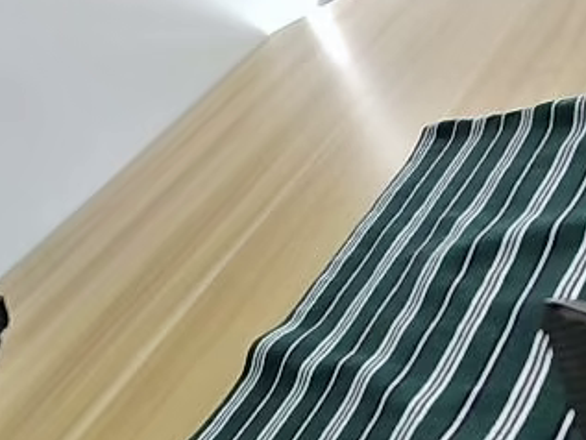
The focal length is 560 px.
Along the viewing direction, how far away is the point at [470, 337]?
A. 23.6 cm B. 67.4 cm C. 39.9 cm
A. 23.6 cm
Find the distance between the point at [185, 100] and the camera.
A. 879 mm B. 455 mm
A. 879 mm
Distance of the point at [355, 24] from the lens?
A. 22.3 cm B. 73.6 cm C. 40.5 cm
B. 73.6 cm
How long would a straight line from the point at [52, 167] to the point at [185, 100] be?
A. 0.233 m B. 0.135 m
A. 0.233 m
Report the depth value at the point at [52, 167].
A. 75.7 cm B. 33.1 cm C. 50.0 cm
A. 75.7 cm
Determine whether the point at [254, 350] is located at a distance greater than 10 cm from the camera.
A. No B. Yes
B. Yes
